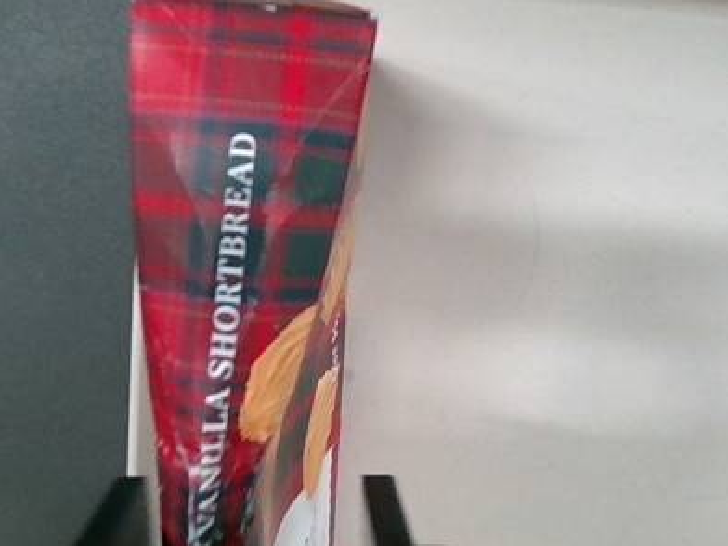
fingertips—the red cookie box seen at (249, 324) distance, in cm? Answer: 6.5 centimetres
